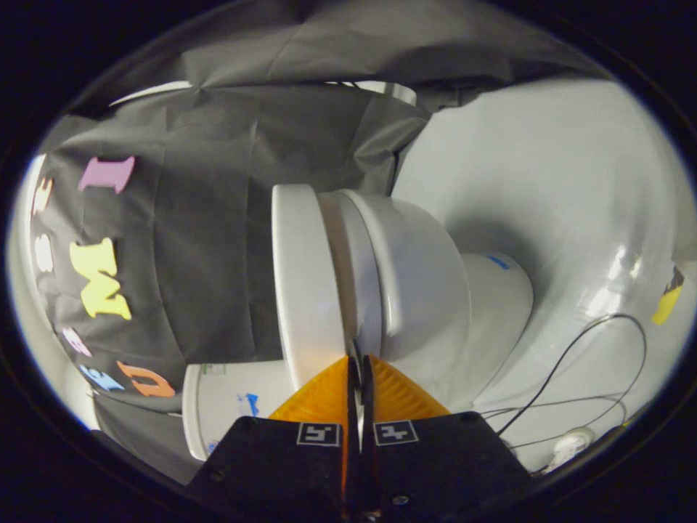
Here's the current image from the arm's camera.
**what's the real distance the tank at (229,407) to pixel (227,392)
Give it in m. Reply in plain English.**
Around 0.049 m.

**How do pixel (352,132) and the pale floor at (542,181) compare, which is closer to the camera? Reply in plain English.**
The nearer one is the pale floor at (542,181).

**Can you see whether pixel (386,189) or pixel (246,148) is farther from the camera? Reply in plain English.**
Pixel (386,189), by depth.

**Say the depth of the tank at (229,407). Give it in m. Reply in plain English.**
Roughly 0.365 m from the viewpoint.

**Between pixel (386,189) and the dark cloth wall at (208,217), how far is it? Give it in m. Reply in plain English.**
My estimate is 0.766 m.

**Depth reading at the dark cloth wall at (208,217)? Give it in m. Reply in plain English.**
0.790 m or so.

**How far off is pixel (352,132) from pixel (246,148)? Give it in m. Reply in plain English.**
0.431 m or so.

**Say how much deeper pixel (387,190) sits than pixel (227,392). Give it in m. Reply in plain English.**
Just about 0.578 m.

